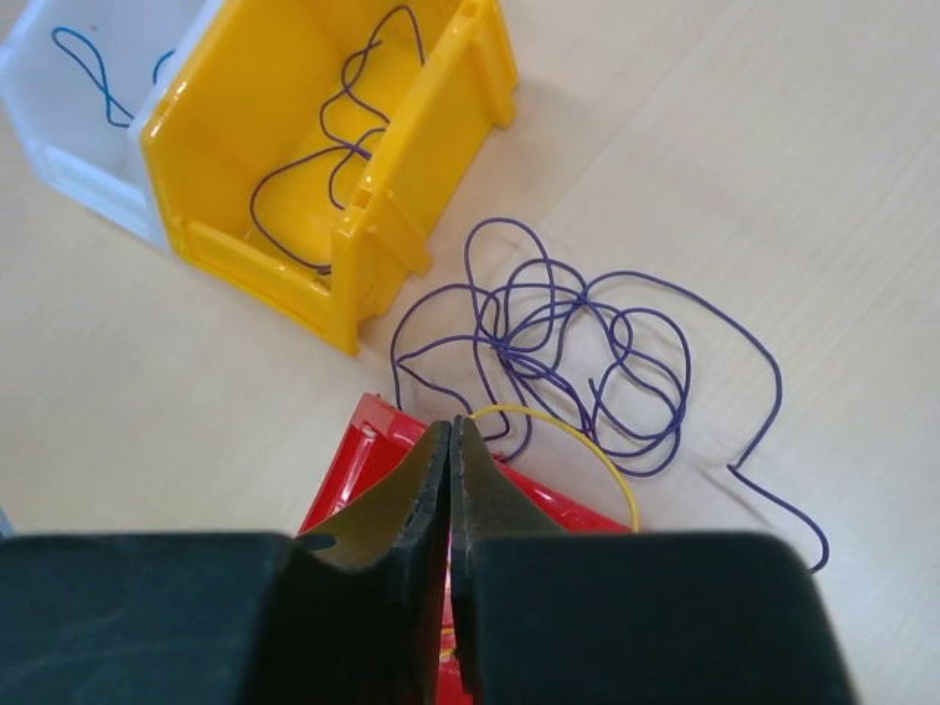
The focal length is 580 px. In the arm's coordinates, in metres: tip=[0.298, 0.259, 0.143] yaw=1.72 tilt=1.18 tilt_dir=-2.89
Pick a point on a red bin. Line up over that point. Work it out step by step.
Red bin: at (345, 470)
Going straight down, the gripper lands at: (529, 474)
Offset right in the picture ≈ -0.067 m
Offset up in the picture ≈ 0.000 m
Picture right, in the arm's axes = (cos(yaw), sin(yaw)) = (cos(1.72), sin(1.72)) = (-0.149, 0.989)
Picture up, in the arm's axes = (-sin(yaw), cos(yaw)) = (-0.989, -0.149)
Move = offset right · picture right + offset up · picture up = -0.067 · (-0.149, 0.989) + 0.000 · (-0.989, -0.149) = (0.010, -0.066) m
Target = tip + move = (0.298, 0.259) + (0.010, -0.066) = (0.308, 0.193) m
Distance to move = √(0.010² + (-0.066)²) = 0.067 m
Lined up before moving (within 0.02 m)? 0.067 ≥ 0.02, so no
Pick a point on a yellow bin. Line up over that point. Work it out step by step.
Yellow bin: at (426, 162)
Going straight down, the gripper lands at: (529, 474)
Offset right in the picture ≈ -0.029 m
Offset up in the picture ≈ 0.128 m
Picture right, in the arm's axes = (cos(yaw), sin(yaw)) = (cos(1.72), sin(1.72)) = (-0.149, 0.989)
Picture up, in the arm's axes = (-sin(yaw), cos(yaw)) = (-0.989, -0.149)
Move = offset right · picture right + offset up · picture up = -0.029 · (-0.149, 0.989) + 0.128 · (-0.989, -0.149) = (-0.122, -0.048) m
Target = tip + move = (0.298, 0.259) + (-0.122, -0.048) = (0.176, 0.211) m
Distance to move = √((-0.122)² + (-0.048)²) = 0.131 m
Lined up before moving (within 0.02 m)? 0.131 ≥ 0.02, so no
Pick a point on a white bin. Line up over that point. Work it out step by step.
White bin: at (74, 147)
Going straight down, the gripper lands at: (529, 474)
Offset right in the picture ≈ -0.248 m
Offset up in the picture ≈ 0.188 m
Picture right, in the arm's axes = (cos(yaw), sin(yaw)) = (cos(1.72), sin(1.72)) = (-0.149, 0.989)
Picture up, in the arm's axes = (-sin(yaw), cos(yaw)) = (-0.989, -0.149)
Move = offset right · picture right + offset up · picture up = -0.248 · (-0.149, 0.989) + 0.188 · (-0.989, -0.149) = (-0.149, -0.273) m
Target = tip + move = (0.298, 0.259) + (-0.149, -0.273) = (0.149, -0.014) m
Distance to move = √((-0.149)² + (-0.273)²) = 0.311 m
Lined up before moving (within 0.02 m)? 0.311 ≥ 0.02, so no
